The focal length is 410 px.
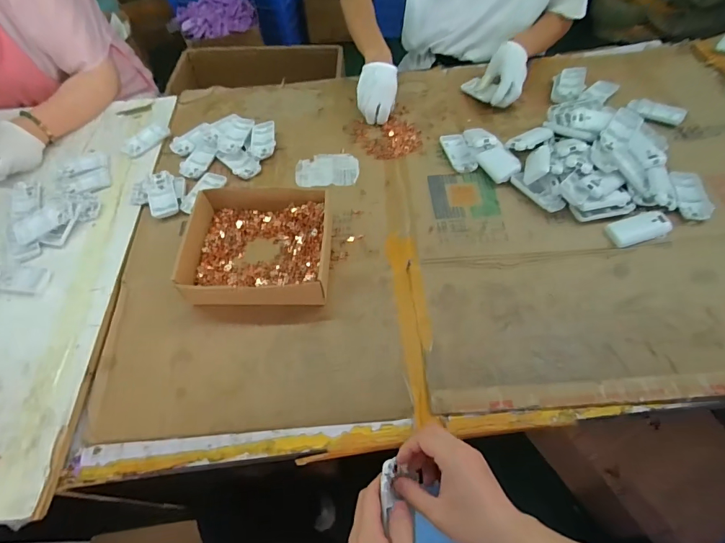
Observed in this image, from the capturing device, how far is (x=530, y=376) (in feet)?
1.78

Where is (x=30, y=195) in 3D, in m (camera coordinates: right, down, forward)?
(-0.602, -0.138, 0.738)

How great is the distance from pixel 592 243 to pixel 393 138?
1.280 ft

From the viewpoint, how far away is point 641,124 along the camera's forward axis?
69.2 cm

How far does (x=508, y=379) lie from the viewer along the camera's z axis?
21.38 inches

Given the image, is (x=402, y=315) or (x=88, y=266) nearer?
(x=402, y=315)

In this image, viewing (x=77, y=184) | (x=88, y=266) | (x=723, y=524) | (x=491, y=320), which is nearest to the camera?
(x=491, y=320)

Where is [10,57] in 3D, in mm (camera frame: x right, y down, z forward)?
(-703, -426, 812)

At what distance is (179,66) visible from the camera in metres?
1.20

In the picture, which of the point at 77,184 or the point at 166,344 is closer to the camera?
the point at 166,344

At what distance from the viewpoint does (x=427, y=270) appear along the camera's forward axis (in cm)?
63.0

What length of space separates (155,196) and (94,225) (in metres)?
0.11

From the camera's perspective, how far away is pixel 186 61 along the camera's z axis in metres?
1.20

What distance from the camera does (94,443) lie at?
526 mm

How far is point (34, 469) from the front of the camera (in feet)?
1.62

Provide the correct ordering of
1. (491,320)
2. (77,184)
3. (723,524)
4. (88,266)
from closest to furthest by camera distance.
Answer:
(491,320)
(88,266)
(77,184)
(723,524)

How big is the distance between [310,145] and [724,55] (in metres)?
0.81

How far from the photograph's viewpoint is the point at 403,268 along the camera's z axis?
629 mm

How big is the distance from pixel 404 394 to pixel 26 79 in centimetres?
99.5

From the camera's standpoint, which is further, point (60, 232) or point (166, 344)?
point (60, 232)

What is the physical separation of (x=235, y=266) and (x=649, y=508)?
1.00m

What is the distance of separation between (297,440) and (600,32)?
6.775 feet

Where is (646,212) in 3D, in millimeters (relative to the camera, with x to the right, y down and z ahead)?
(447, -94, 641)
